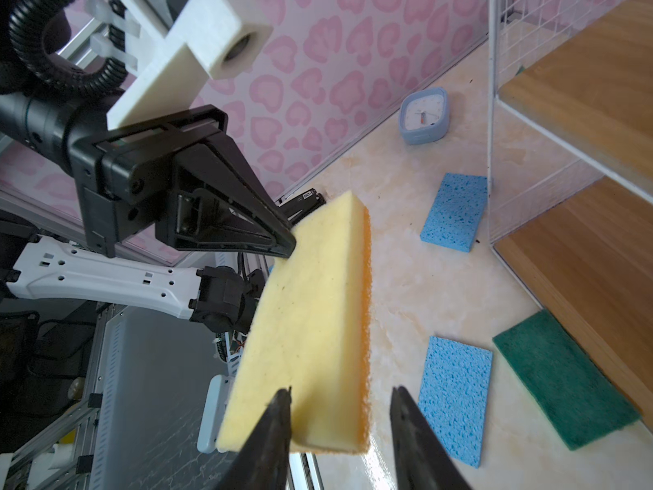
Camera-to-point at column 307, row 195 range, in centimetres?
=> 58.1 cm
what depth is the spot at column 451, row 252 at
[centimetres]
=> 41.5 cm
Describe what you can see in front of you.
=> A black robot gripper is holding a thick yellow sponge with an orange layer on one side, above a pale marbled surface. Blue and green cleaning pads, a small blue clock and a wood-shelved rack with white wire sides are nearby. The wall behind is pink with a heart pattern, and another white and black robot arm is at the left.
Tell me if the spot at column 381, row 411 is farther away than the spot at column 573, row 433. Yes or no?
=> Yes
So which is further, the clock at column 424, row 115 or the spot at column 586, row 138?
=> The clock at column 424, row 115
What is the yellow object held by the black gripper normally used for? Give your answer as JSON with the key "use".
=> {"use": "scrubbing and wiping surfaces or dishes clean"}
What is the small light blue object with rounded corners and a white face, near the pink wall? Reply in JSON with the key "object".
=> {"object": "clock"}
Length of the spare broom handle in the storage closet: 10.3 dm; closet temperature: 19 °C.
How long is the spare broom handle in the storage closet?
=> 10.3 dm
